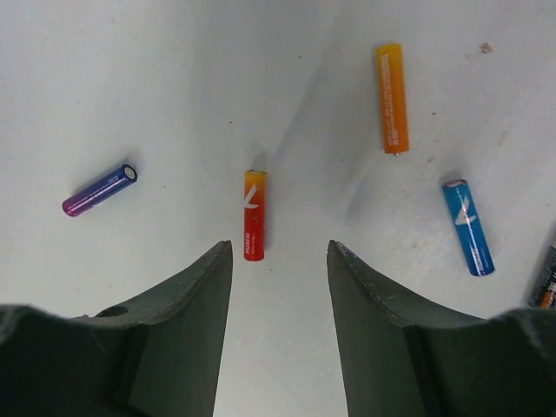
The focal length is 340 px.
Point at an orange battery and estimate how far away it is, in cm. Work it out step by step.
Pixel: (388, 54)
Opposite edges: (388, 44), (397, 153)
Span in the image = sqrt((397 - 388)^2 + (153 - 44)^2) = 109 px
True span ≈ 4.3 cm
Distance from the camera = focal length * true span / span in the image = 340 * 4.3 / 109 = 13.4 cm
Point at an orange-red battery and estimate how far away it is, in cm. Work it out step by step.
Pixel: (255, 178)
Opposite edges: (253, 261), (255, 170)
Span in the image = sqrt((255 - 253)^2 + (261 - 170)^2) = 91 px
True span ≈ 4.3 cm
Distance from the camera = focal length * true span / span in the image = 340 * 4.3 / 91 = 16.1 cm
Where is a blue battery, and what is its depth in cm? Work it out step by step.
Pixel: (458, 197)
Opposite edges: (453, 181), (484, 275)
Span in the image = sqrt((484 - 453)^2 + (275 - 181)^2) = 99 px
True span ≈ 4.3 cm
Distance from the camera = focal length * true span / span in the image = 340 * 4.3 / 99 = 14.8 cm
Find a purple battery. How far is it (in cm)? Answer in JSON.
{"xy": [124, 175], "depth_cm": 16.6}
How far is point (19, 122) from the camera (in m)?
0.178
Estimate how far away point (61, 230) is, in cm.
18.9
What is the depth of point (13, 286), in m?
0.206
